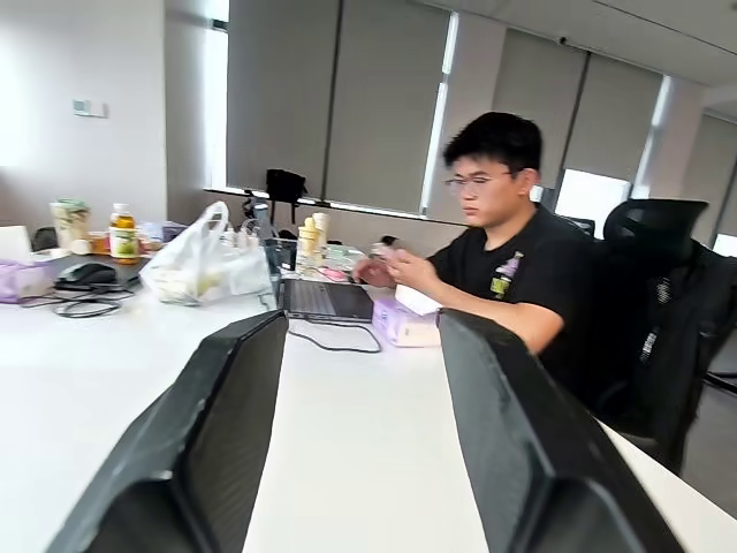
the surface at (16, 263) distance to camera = 24.4 inches
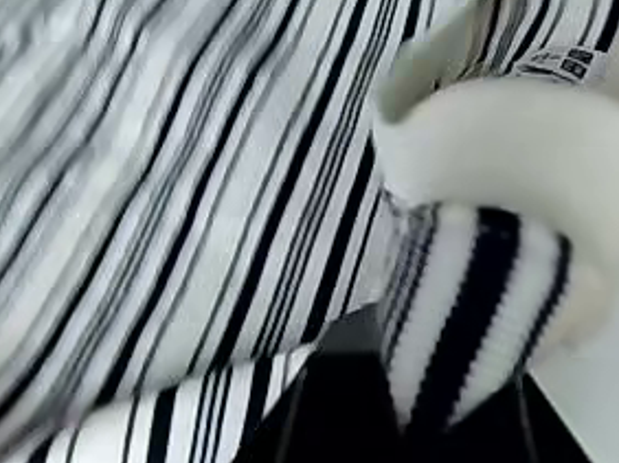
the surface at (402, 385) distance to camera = 2.7 inches
